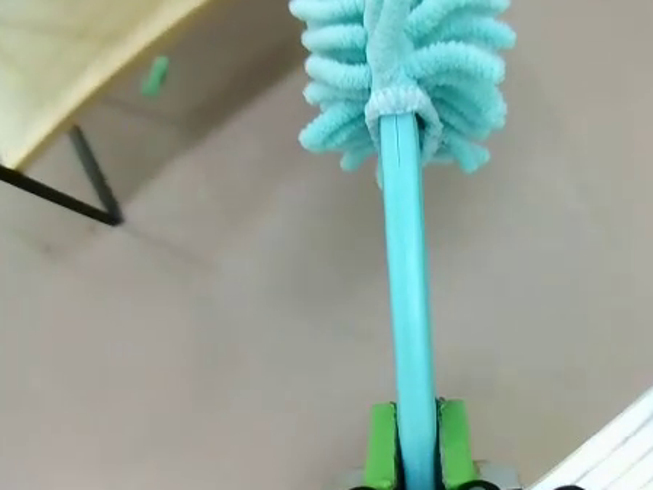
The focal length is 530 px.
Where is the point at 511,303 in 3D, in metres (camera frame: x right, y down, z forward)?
(0.146, 0.045, 0.399)

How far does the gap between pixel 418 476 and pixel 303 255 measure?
1.055 ft

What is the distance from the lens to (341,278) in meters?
0.427

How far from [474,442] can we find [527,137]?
25.7cm

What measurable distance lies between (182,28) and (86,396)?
0.333 metres

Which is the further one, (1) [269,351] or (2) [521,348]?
(1) [269,351]

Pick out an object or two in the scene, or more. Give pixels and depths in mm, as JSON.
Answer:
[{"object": "handle", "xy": [407, 303], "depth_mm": 125}]

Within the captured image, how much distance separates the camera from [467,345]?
0.399 m

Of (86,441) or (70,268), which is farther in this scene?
(70,268)

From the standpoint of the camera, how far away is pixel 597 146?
0.409 m

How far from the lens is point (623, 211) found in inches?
15.56

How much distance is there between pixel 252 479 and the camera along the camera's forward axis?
40.8 cm

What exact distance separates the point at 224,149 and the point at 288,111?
66 mm

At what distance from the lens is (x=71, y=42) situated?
1.077 ft

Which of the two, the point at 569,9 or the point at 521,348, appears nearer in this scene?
the point at 521,348

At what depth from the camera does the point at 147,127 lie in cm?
48.8

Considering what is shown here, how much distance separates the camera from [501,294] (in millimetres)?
402

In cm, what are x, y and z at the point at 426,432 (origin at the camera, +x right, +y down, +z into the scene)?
(2.4, 4.5, 12.1)
